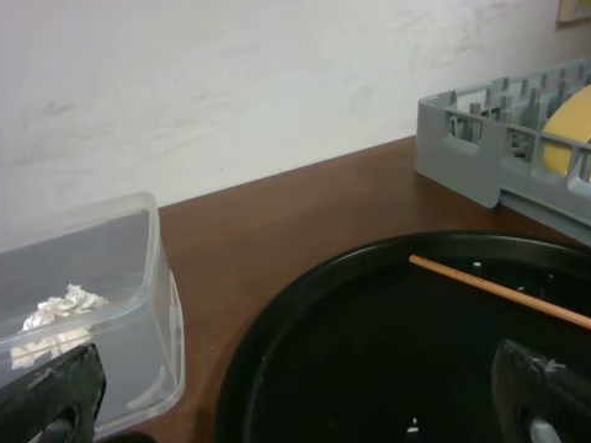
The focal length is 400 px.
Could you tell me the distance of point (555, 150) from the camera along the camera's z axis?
38.8 centimetres

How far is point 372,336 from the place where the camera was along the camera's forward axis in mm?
326

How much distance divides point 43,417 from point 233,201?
532mm

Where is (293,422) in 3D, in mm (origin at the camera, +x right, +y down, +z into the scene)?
(-1, 137, 270)

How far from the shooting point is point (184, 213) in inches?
23.01

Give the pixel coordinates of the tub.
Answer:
(30, 321)

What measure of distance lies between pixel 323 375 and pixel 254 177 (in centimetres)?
40.9

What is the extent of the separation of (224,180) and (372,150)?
0.851ft

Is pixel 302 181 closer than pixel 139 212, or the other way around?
pixel 139 212

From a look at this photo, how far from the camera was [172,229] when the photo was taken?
1.796 feet

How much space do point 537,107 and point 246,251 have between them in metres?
0.48

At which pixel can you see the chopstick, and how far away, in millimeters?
(533, 303), 325 millimeters

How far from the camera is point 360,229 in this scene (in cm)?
48.1

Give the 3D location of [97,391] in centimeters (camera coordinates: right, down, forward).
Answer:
(-4.7, 4.0, 9.4)

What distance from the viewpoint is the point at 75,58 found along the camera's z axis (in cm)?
49.9

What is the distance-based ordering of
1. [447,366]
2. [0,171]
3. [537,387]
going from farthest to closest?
1. [0,171]
2. [447,366]
3. [537,387]

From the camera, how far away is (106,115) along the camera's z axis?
53.6cm

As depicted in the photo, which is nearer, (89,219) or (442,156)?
(89,219)

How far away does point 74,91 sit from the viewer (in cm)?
51.3
